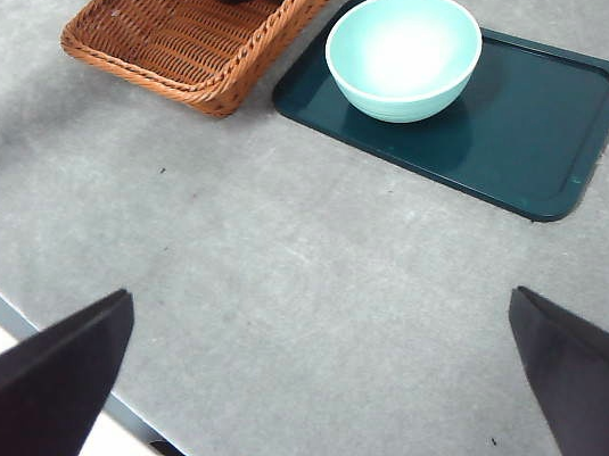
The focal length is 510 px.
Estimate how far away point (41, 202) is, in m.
0.443
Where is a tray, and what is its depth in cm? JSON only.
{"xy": [540, 126], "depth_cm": 40.3}
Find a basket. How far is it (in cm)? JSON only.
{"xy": [174, 35], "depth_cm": 52.0}
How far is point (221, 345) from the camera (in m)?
0.350
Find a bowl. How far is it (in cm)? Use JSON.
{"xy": [403, 54], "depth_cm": 45.0}
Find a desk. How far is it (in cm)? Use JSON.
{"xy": [289, 285], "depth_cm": 36.6}
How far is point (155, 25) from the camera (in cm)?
53.0
